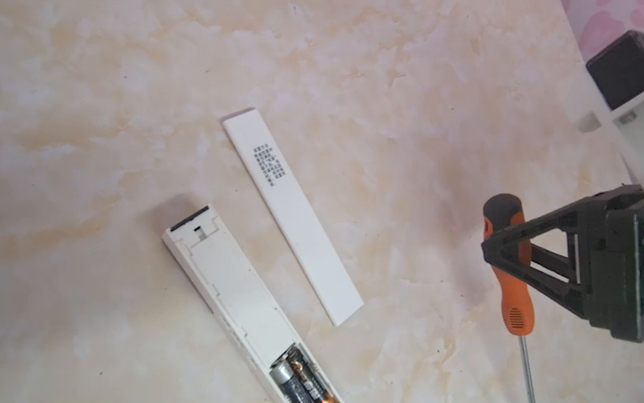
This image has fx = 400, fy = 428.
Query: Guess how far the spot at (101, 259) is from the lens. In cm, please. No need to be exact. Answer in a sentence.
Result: From where the picture was taken, the spot at (101, 259) is about 22 centimetres away.
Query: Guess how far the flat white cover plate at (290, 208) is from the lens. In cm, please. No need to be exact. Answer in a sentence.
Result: From where the picture was taken, the flat white cover plate at (290, 208) is about 28 centimetres away.
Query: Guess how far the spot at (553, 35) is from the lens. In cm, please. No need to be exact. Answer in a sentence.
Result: From where the picture was taken, the spot at (553, 35) is about 54 centimetres away.
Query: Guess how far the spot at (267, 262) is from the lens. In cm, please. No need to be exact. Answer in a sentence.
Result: From where the picture was taken, the spot at (267, 262) is about 26 centimetres away.
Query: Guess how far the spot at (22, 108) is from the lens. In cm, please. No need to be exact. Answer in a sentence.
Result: From where the picture was taken, the spot at (22, 108) is about 23 centimetres away.
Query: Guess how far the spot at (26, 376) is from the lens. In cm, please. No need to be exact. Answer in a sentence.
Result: From where the picture was taken, the spot at (26, 376) is about 19 centimetres away.
